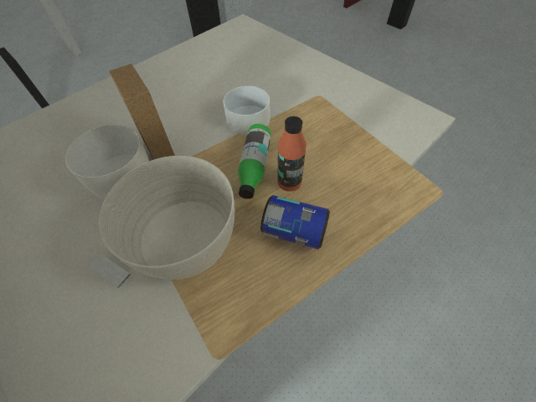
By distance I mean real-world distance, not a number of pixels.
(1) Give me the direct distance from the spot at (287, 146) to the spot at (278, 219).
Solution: ~12.8 cm
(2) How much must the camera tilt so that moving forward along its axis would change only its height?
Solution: ~34°
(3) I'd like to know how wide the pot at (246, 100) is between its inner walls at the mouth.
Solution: ~10.4 cm
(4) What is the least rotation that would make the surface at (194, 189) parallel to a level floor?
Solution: ~73°
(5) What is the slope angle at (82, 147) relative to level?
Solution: ~89°
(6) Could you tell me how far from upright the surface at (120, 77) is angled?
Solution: ~90°
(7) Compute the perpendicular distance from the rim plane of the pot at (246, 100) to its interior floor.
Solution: ~5.6 cm
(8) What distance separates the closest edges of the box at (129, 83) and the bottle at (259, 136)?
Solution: ~14.7 cm
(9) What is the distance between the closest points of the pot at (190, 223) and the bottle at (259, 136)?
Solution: ~3.6 cm
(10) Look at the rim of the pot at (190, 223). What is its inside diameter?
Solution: ~20.3 cm
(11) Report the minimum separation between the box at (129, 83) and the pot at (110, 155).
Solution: ~0.7 cm
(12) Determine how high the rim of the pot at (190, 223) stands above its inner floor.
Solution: ~11.0 cm
